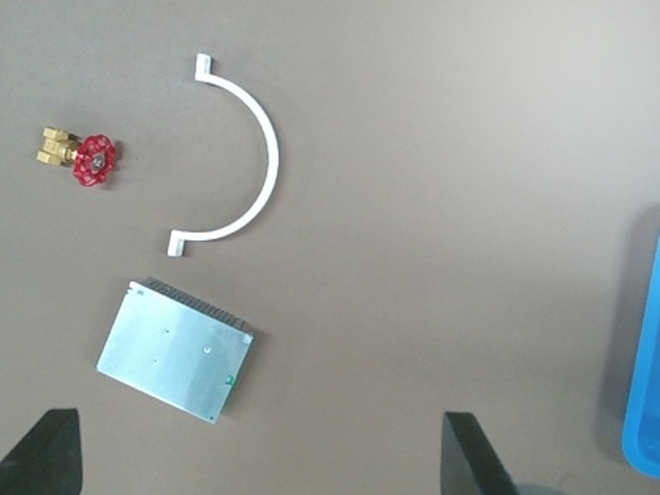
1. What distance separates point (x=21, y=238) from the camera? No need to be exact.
62 centimeters.
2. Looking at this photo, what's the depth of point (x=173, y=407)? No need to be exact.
64 centimeters.
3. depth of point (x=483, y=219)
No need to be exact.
61 centimeters.
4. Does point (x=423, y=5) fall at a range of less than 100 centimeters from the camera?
Yes.
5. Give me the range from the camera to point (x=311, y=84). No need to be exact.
59 centimeters.
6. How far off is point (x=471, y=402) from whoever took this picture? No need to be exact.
63 centimeters.
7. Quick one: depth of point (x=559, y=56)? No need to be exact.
58 centimeters.
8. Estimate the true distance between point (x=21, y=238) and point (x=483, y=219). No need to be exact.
47 centimeters.
